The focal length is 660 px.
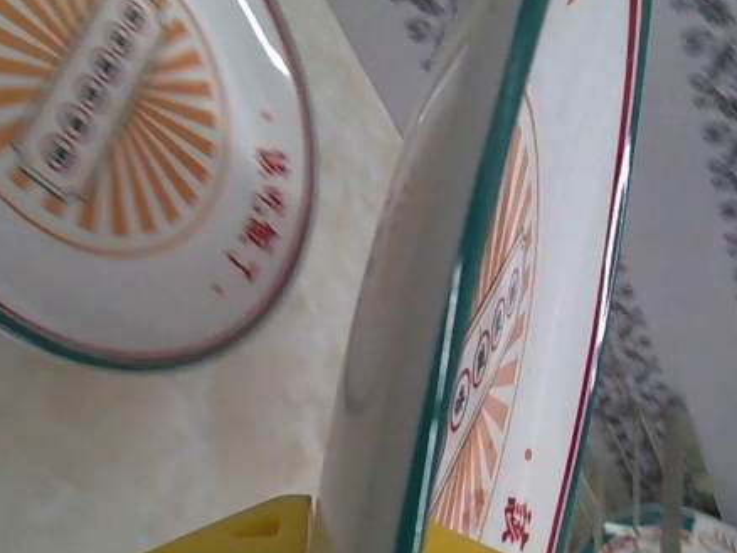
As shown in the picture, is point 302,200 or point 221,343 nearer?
point 221,343

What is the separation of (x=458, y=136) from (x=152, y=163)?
216 mm

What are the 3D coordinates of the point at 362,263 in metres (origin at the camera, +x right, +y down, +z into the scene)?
(-0.004, -0.007, 0.378)

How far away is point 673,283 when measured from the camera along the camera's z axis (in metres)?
0.476

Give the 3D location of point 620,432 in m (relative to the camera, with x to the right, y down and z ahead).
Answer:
(0.231, 0.145, 0.621)

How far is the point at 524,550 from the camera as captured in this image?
0.197 m

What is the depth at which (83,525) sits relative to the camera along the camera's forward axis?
0.687 ft

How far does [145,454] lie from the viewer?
23.5 cm

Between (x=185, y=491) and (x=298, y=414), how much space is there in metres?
0.076

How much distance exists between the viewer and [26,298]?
20.4 centimetres

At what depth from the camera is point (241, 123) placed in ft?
1.000

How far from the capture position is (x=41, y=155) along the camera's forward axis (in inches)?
8.47

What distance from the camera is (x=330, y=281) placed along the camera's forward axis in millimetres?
349

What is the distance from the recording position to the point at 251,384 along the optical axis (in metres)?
0.287

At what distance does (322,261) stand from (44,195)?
0.157 meters

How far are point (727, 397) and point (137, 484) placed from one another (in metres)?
0.492

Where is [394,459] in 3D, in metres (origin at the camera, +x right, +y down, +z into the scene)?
(0.002, 0.016, 0.056)

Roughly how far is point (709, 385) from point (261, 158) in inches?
16.66

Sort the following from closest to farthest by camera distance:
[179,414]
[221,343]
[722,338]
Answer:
[179,414] → [221,343] → [722,338]

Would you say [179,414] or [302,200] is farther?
[302,200]

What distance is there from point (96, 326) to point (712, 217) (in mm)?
375

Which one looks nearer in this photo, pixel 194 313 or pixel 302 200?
pixel 194 313

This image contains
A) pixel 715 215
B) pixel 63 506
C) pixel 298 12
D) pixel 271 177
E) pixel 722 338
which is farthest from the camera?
pixel 722 338
